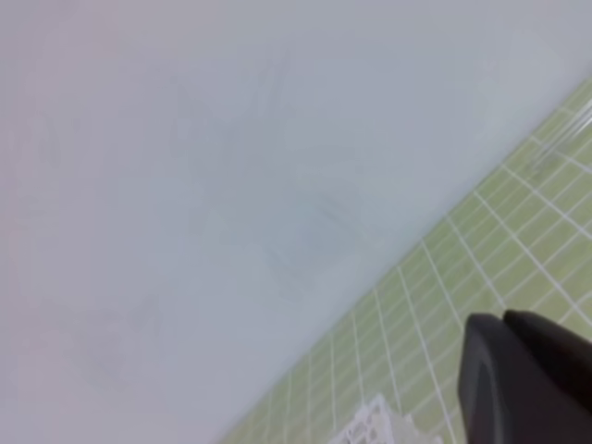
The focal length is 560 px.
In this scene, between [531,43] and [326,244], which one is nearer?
[531,43]

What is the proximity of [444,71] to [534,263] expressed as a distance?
307 mm

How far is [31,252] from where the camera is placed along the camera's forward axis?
841 millimetres

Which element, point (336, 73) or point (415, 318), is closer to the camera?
point (415, 318)

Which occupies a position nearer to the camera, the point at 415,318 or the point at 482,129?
the point at 415,318

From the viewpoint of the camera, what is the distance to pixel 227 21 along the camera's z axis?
2.342ft

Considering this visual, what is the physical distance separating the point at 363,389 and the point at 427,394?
0.408 ft

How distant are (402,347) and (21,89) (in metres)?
0.585

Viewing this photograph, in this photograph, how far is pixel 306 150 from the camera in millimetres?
781

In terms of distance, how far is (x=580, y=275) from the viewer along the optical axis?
0.485m

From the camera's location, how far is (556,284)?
0.503 meters

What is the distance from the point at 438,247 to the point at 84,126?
50.3cm

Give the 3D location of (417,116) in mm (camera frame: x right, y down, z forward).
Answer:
(177, -164, 761)

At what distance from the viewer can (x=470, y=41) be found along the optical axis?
72.4cm

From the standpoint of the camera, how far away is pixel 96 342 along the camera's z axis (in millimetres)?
907

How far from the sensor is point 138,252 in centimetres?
84.2

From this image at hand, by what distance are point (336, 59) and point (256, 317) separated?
0.404m

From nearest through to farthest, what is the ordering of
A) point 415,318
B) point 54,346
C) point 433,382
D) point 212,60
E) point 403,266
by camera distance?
point 433,382 → point 415,318 → point 212,60 → point 403,266 → point 54,346

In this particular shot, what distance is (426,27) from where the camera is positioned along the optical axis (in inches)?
28.24

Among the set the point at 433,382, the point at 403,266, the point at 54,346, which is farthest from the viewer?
the point at 54,346

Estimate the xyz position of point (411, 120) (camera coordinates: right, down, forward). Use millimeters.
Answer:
(169, -159, 763)

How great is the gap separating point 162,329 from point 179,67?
1.332 feet

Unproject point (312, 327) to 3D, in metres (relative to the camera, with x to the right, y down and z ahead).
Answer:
(0.042, 0.142, 0.891)
